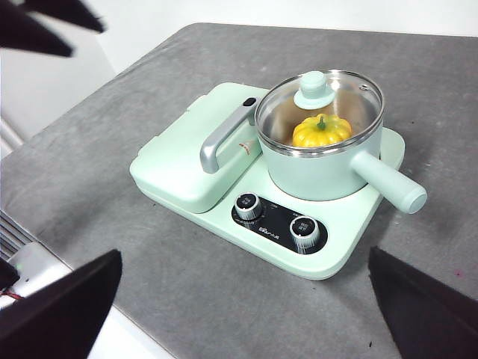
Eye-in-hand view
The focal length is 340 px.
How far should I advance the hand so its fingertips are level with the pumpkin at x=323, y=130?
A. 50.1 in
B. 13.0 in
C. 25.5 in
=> B
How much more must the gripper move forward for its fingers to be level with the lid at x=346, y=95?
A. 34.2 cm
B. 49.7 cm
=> A
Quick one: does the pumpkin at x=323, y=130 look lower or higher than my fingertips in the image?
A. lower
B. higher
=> B
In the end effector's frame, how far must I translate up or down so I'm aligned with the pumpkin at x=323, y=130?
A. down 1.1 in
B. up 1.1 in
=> A
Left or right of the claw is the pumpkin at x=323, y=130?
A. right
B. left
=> A
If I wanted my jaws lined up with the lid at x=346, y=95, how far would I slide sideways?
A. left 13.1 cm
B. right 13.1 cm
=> B
